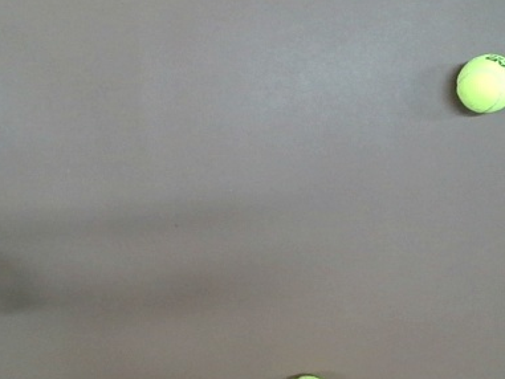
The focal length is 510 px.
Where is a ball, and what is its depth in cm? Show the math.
Location: (487, 78)
Edges: (488, 54), (488, 111)
Size in pixels = 111 - 54 = 57 px
Physical size ≈ 6.3 cm
Distance = focal length * physical size / size in pixels = 510 * 6.3 / 57 = 56.4 cm
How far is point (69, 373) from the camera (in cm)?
70.2
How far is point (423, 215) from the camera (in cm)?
65.5
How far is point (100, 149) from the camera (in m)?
0.649
